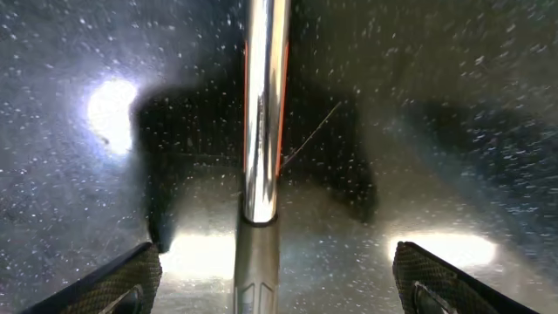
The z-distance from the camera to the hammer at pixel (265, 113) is 8.0cm.
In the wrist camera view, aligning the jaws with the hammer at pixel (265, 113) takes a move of 0.4cm left and 4.7cm up.
